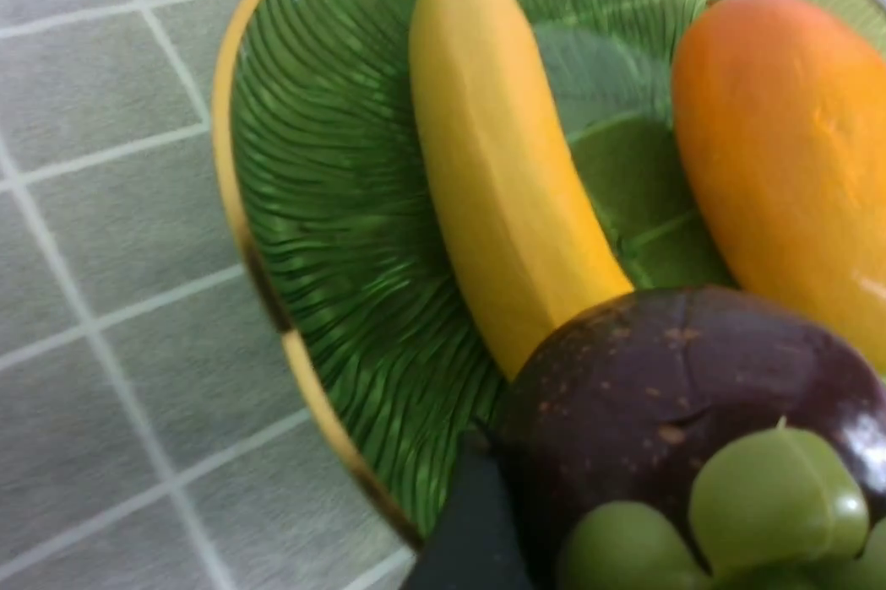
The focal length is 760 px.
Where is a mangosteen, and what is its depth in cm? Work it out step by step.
Pixel: (688, 387)
Opposite edges: (501, 460), (878, 378)
Size in the image = √((878 − 501)² + (460 − 378)²) = 386 px
Physical size ≈ 4.7 cm
Distance = focal length × physical size ÷ size in the image = 760 × 4.7 ÷ 386 = 9.3 cm
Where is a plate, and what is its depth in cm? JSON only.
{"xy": [335, 235], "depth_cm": 19.0}
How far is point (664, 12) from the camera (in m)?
0.263
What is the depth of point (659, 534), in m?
0.081
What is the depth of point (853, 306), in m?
0.201
